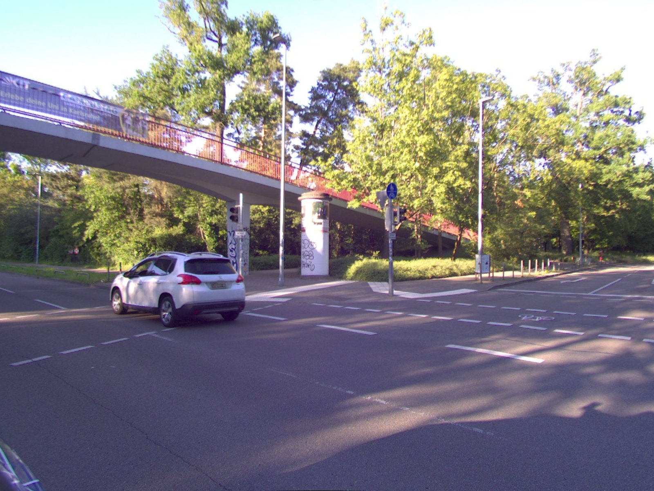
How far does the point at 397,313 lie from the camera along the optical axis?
1103 cm

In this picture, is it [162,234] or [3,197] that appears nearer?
[162,234]

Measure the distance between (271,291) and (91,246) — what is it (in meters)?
30.1

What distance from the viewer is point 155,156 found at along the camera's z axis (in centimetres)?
1647

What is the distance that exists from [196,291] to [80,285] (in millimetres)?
14743

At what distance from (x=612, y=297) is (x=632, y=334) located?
7.27 meters

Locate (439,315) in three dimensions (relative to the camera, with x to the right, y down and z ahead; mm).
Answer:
(2940, 1778, 10734)

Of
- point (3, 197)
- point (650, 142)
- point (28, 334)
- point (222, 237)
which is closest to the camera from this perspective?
point (28, 334)

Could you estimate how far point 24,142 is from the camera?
1390 centimetres

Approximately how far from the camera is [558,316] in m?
10.3

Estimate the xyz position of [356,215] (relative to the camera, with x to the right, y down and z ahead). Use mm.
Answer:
(1958, -1983, 27626)

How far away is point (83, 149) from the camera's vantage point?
15.0 m

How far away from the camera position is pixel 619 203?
146ft

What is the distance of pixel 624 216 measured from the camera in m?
47.8

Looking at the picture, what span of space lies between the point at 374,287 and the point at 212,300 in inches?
424

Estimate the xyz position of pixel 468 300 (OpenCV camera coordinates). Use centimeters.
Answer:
(468, 178, 1356)

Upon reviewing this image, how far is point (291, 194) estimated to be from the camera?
73.9 feet

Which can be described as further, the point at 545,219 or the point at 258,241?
the point at 545,219

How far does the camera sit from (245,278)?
7.56 meters

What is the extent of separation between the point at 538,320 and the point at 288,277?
13.4m

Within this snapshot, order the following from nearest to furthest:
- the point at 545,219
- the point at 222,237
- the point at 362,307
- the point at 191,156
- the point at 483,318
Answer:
the point at 483,318 → the point at 362,307 → the point at 191,156 → the point at 222,237 → the point at 545,219

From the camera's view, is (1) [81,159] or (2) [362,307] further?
(1) [81,159]

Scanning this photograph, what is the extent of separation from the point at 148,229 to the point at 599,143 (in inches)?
1746
